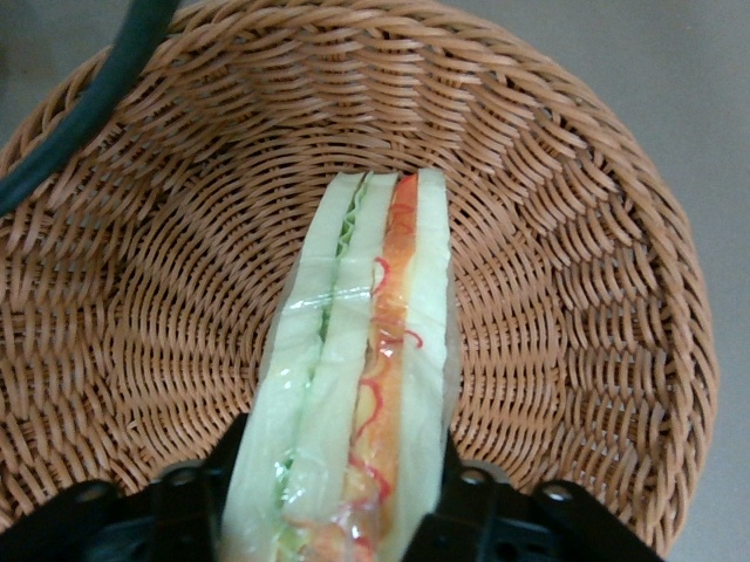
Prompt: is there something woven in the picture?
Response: yes, a wicker basket

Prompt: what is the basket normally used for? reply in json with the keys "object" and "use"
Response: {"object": "basket", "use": "holding or carrying things"}

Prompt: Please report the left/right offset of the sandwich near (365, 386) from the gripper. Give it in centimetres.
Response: 0.9 cm right

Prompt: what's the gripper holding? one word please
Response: sandwich

